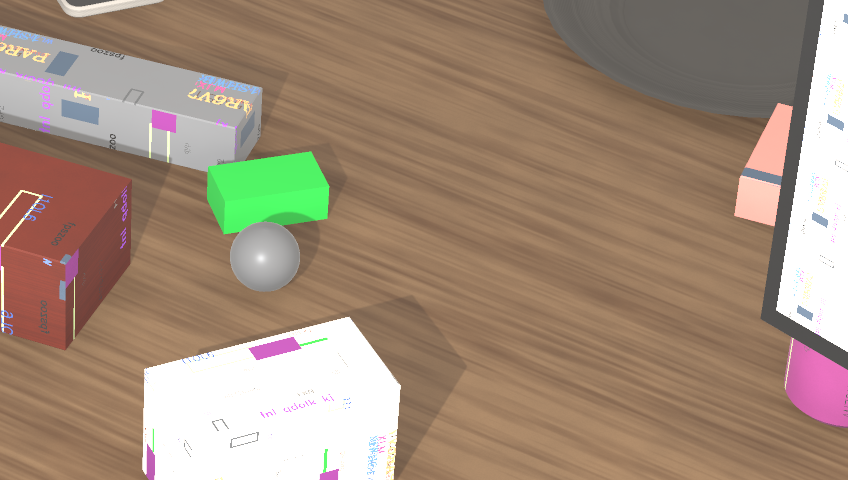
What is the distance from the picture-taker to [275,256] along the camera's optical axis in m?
2.003

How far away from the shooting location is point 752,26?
7.456ft

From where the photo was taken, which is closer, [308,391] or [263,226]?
[308,391]

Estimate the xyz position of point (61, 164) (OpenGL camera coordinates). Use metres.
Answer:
(-0.204, 0.043, -2.009)

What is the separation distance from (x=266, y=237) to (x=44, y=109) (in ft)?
0.655

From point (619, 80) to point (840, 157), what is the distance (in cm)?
47.8

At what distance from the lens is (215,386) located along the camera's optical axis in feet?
6.058

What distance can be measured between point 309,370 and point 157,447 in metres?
0.089

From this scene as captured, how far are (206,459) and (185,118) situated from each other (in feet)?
1.085

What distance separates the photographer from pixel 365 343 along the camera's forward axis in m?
1.883

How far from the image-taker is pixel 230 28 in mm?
2241

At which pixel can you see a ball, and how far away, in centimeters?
(264, 256), 200.1 centimeters

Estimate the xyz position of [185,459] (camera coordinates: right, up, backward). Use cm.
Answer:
(-12.2, -11.3, -182.8)

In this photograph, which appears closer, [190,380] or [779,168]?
[190,380]

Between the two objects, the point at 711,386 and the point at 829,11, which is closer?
the point at 829,11

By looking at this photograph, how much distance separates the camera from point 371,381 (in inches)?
73.14

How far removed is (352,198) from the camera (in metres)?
2.105

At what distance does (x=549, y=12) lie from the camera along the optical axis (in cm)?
224.8
